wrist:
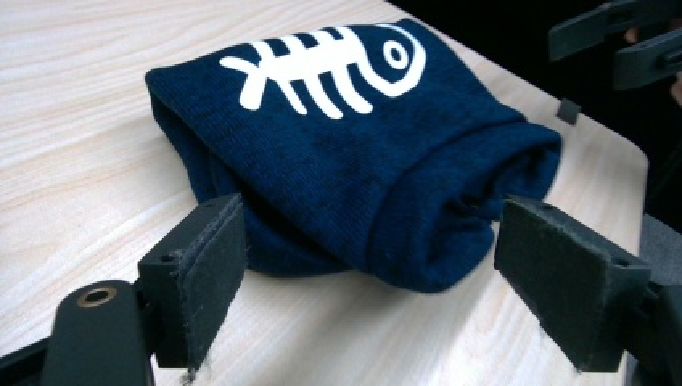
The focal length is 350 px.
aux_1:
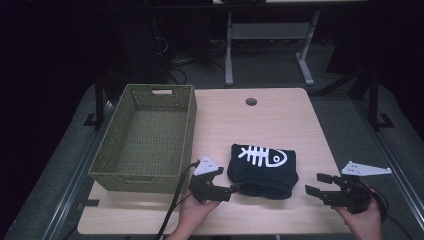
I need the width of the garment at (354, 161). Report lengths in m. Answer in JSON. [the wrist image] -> {"result_m": 0.202}
